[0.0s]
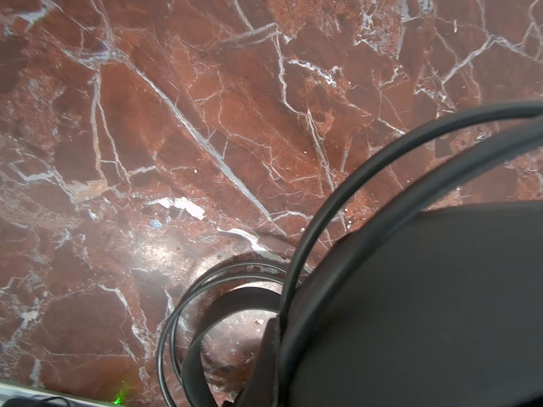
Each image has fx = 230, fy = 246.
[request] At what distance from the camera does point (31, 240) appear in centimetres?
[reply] Point (31, 240) sits about 23.5 cm away.
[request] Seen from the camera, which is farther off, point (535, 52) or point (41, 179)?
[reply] Point (535, 52) lies farther out.
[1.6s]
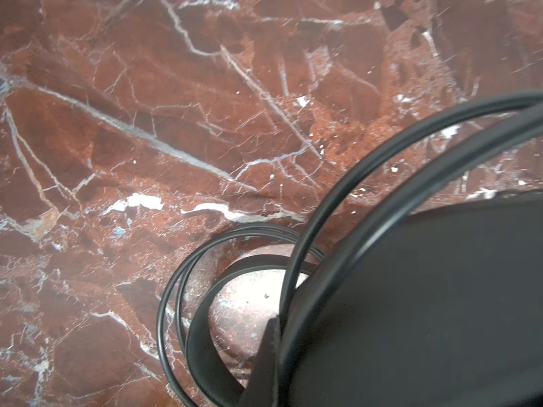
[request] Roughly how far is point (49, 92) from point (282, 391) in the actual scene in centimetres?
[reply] Roughly 29.3 cm.
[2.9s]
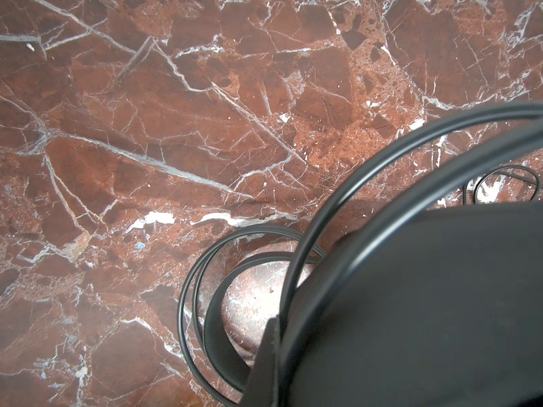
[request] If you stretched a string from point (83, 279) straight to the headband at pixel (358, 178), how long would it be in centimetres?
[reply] I'd say 32.4 cm.
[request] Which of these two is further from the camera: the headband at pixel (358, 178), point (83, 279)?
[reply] It would be point (83, 279).
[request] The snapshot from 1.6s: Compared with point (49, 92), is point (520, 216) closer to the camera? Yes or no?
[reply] yes
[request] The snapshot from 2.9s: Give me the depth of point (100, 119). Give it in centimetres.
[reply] I'd say 27.1 cm.
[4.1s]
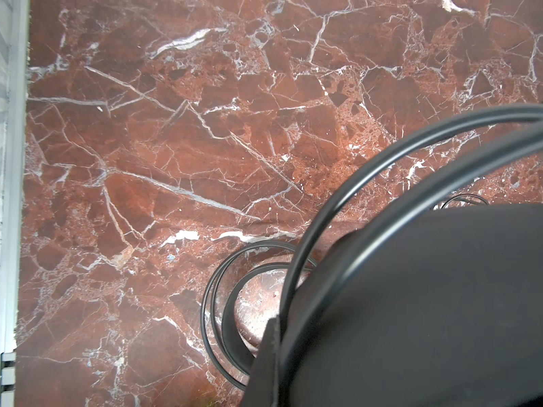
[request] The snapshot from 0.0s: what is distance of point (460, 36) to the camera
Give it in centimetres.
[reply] I'd say 25.1 cm.
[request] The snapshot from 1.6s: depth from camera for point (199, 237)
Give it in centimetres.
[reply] Looks like 24.2 cm.
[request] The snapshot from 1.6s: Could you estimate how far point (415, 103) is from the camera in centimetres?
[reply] The camera is 24.3 cm from point (415, 103).
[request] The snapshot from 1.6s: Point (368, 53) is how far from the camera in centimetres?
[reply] The depth is 23.4 cm.
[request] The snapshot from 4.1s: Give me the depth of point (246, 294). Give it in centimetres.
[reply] Maybe 34.6 cm.
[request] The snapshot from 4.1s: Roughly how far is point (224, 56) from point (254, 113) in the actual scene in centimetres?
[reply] It comes to 9.7 cm.
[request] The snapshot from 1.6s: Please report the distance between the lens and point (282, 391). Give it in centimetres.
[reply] Estimated at 6.5 cm.
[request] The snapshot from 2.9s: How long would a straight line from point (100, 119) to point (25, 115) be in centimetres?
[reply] Somewhere around 7.6 cm.
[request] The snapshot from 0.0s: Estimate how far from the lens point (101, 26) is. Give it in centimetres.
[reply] 20.9 cm or so.
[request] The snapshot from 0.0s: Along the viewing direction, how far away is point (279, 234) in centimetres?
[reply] 26.8 cm.
